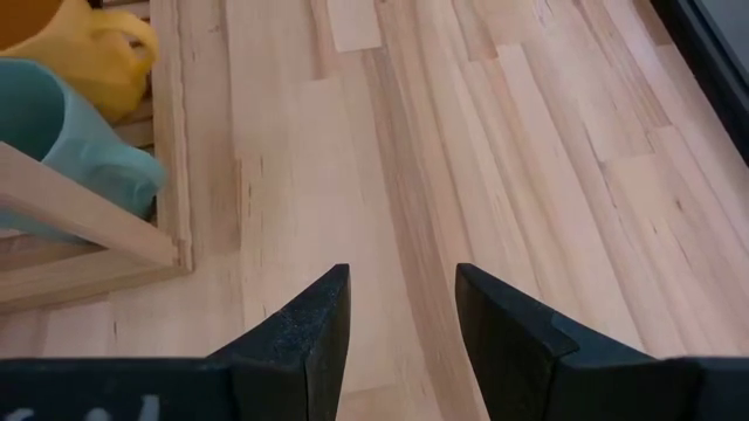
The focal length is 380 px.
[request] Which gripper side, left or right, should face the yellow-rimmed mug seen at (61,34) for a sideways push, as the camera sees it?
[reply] left
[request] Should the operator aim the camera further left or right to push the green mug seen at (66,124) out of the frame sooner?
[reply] right
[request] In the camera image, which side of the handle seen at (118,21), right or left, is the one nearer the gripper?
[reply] right
